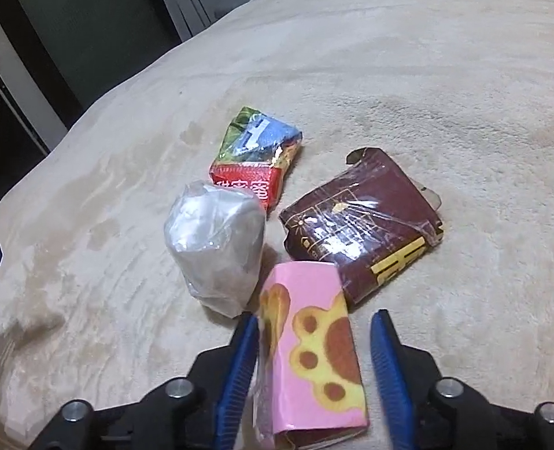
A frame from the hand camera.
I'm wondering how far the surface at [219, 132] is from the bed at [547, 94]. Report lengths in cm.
22.3 cm
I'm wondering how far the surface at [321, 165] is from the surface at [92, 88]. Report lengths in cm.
135.3 cm
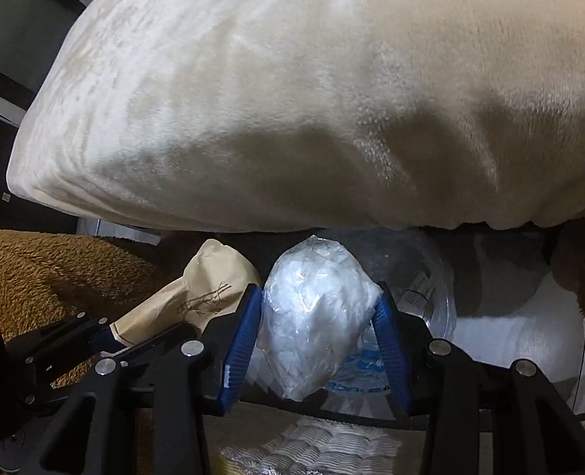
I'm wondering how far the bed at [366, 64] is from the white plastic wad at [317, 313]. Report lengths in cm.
8.4 cm
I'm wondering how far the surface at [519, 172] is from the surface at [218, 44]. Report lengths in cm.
14.4 cm
